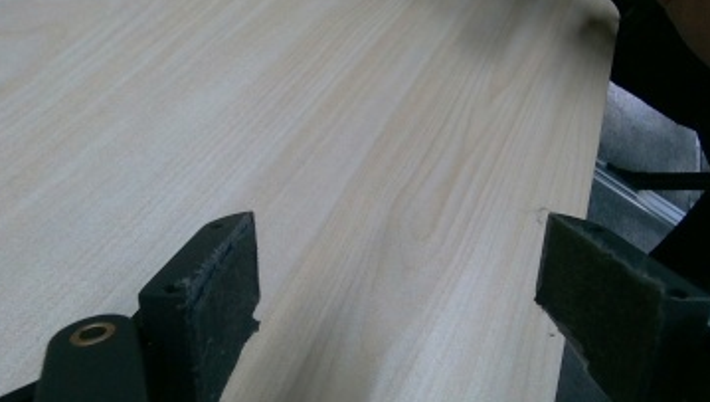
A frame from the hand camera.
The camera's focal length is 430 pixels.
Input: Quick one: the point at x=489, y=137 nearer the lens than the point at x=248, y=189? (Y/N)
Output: N
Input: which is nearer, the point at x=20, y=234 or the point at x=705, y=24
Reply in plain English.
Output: the point at x=20, y=234
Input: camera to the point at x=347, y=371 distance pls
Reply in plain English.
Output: Estimated at 13.7cm.
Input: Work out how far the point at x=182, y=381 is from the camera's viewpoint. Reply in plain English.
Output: Roughly 6.9cm from the viewpoint.
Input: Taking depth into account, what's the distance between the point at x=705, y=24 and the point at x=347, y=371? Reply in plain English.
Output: That's roughly 29.9cm.
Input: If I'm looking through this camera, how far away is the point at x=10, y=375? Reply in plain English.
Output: The depth is 11.1cm.
